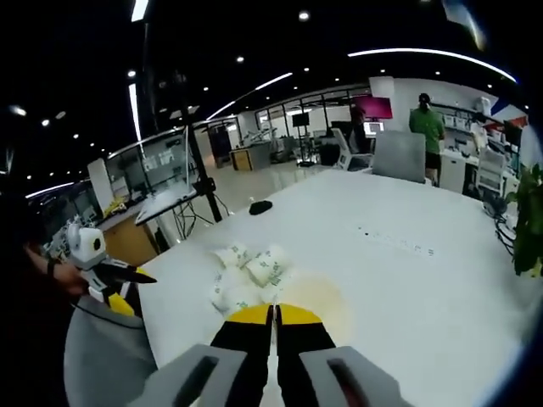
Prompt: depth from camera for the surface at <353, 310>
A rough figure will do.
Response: ~1ft

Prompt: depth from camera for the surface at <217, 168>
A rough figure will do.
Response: ~18ft

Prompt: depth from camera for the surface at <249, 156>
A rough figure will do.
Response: ~15ft

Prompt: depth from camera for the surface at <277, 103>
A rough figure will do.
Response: ~16ft

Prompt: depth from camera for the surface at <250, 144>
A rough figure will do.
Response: ~17ft

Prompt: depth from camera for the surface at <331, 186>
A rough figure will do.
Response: ~3ft

